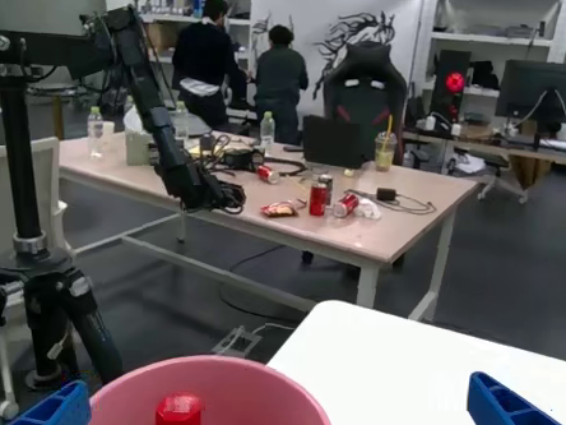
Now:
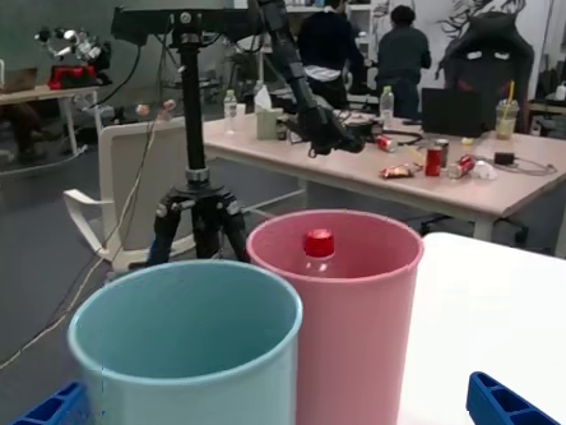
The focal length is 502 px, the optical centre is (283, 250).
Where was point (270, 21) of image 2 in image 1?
[124, 53]
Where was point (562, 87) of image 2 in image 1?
[431, 118]
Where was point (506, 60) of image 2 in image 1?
[382, 90]
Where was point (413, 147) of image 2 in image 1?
[296, 178]
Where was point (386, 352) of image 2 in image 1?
out of view
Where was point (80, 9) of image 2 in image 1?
out of view
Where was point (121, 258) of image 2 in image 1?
out of view
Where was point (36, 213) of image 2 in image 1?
out of view
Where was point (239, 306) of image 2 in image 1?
out of view
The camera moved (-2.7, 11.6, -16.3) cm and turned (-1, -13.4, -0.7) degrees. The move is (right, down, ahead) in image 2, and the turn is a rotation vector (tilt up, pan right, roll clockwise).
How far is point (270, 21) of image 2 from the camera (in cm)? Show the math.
Match in image 1: (124, 53)
Lens distortion: small
With the camera's turn undone = (124, 53) rotated by (1, 13.4, 0.7) degrees = (248, 51)
Disparity in y = 51 - 21 = 30 px
Pixels from centre = 51 - 250 = -199 px
Depth = (focal length * move down - pixels from centre * move ahead) / disparity = (502 * 11.6 - (-199) * (-16.3)) / 30 = (5823.2 - 3243.7) / 30 = 2579.5 / 30 = 86.0 cm
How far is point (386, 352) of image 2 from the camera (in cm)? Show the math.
Match in image 1: out of view, so can't triangulate
Estimated depth: about 44.6 cm
